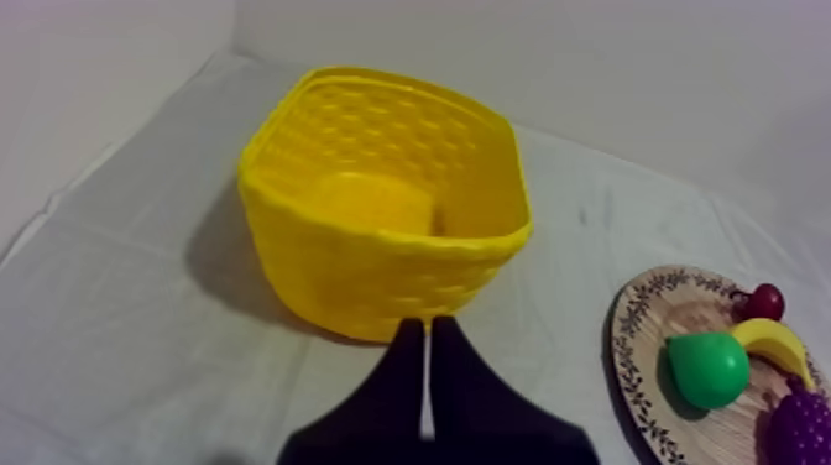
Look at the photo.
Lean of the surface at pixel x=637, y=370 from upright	84 deg
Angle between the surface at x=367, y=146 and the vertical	10 deg
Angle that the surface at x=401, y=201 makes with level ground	3 deg
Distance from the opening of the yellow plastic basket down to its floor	111mm
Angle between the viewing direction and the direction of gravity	51 deg
